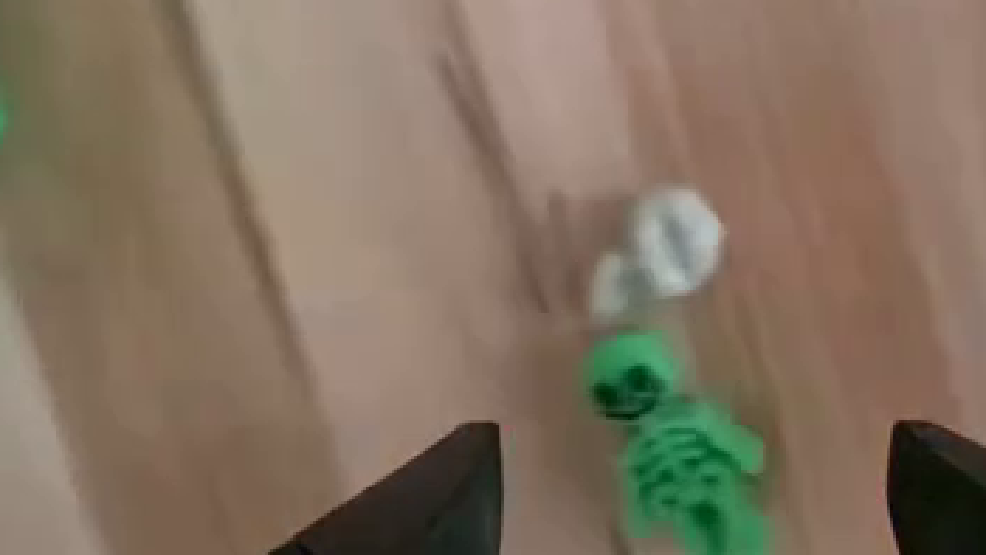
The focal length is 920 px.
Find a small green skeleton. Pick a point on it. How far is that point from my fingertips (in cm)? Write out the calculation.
Where the fingertips would meet: at (711, 456), depth ≈ 10.9 cm
Small green skeleton: at (691, 460), depth ≈ 11.7 cm
Ahead = object depth - fingertip depth = 11.7 - 10.9 = 0.8 cm
Right of the fingertips ≈ -0.2 cm
Down from the fingertips ≈ 0.2 cm
Total distance = sqrt(ahead^2 + right^2 + down^2) = sqrt(0.8^2 + (-0.2)^2 + 0.2^2) = 0.8 cm
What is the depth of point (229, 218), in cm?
13.0
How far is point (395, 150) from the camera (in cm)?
12.5
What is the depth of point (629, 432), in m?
0.118
